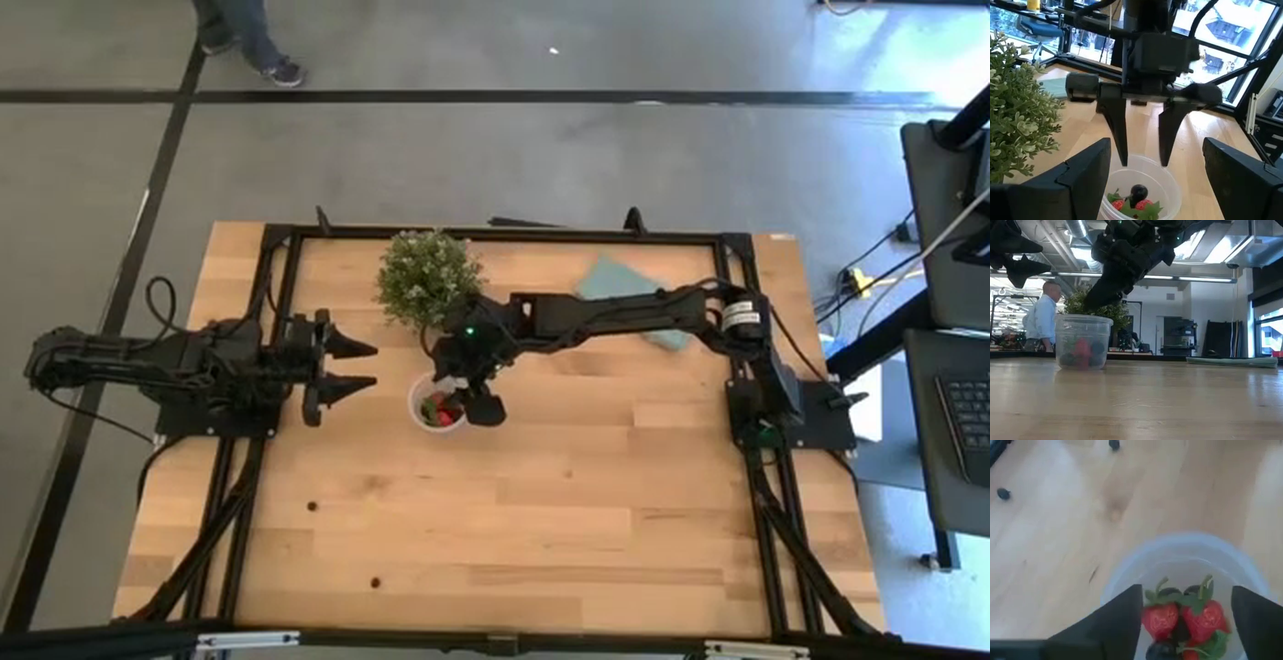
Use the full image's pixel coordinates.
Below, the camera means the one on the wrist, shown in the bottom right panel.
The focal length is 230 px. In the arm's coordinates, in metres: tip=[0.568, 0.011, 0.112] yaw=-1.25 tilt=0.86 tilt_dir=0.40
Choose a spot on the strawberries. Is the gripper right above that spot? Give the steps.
Strawberries: at (1204, 622)
Going straight down, the gripper lands at: (1188, 631)
Gap right in the picture: about 0.012 m
Gap up in the picture: about 0.005 m
Picture right, in the arm's axes = (cos(yaw), sin(yaw)) = (cos(-1.25), sin(-1.25)) = (0.315, -0.949)
Picture up, in the arm's axes = (-sin(yaw), cos(yaw)) = (0.949, 0.315)
Move = gap right * picture right + gap up * picture up = 0.012 * (0.315, -0.949) + 0.005 * (0.949, 0.315) = (0.009, -0.010) m
Target = tip + move = (0.568, 0.011) + (0.009, -0.010) = (0.577, 0.001) m
Distance to move = sqrt(0.009^2 + (-0.010)^2) = 0.013 m
Lined up (within 0.02 m)? 0.013 < 0.02, so yes
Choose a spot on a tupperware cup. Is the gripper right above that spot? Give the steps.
Tupperware cup: at (1183, 559)
Going straight down, the gripper lands at: (1188, 631)
Gap right in the picture: about -0.001 m
Gap up in the picture: about 0.046 m
Picture right, in the arm's axes = (cos(yaw), sin(yaw)) = (cos(-1.25), sin(-1.25)) = (0.315, -0.949)
Picture up, in the arm's axes = (-sin(yaw), cos(yaw)) = (0.949, 0.315)
Move = gap right * picture right + gap up * picture up = -0.001 * (0.315, -0.949) + 0.046 * (0.949, 0.315) = (0.043, 0.015) m
Target = tip + move = (0.568, 0.011) + (0.043, 0.015) = (0.611, 0.026) m
Distance to move = sqrt(0.043^2 + 0.015^2) = 0.046 m
Lined up (within 0.02 m)? 0.046 >= 0.02, so no
